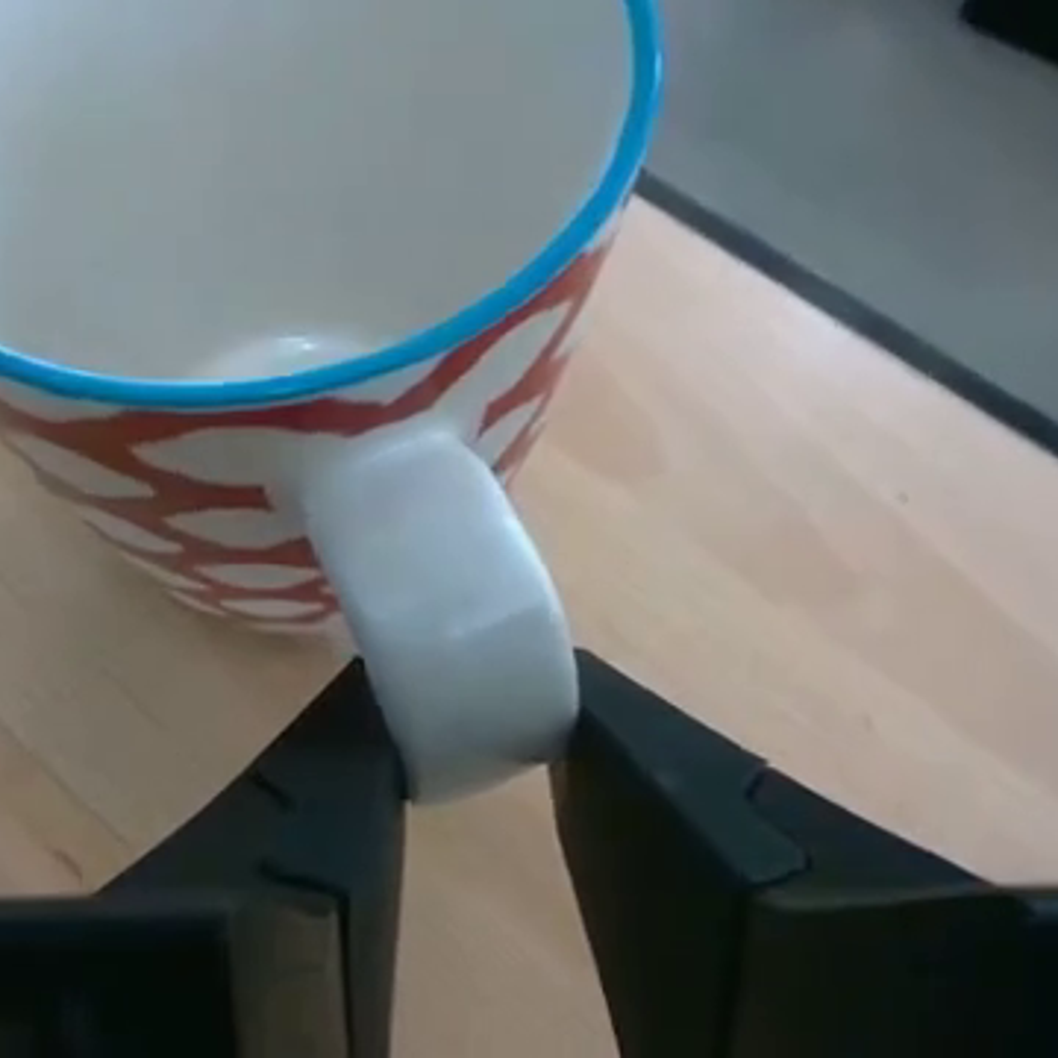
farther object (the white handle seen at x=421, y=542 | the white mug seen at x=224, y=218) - The white mug
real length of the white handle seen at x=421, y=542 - 3.3 cm
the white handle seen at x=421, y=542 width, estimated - 1.8 cm
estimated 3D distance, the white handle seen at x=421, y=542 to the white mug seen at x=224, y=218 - 8.1 cm
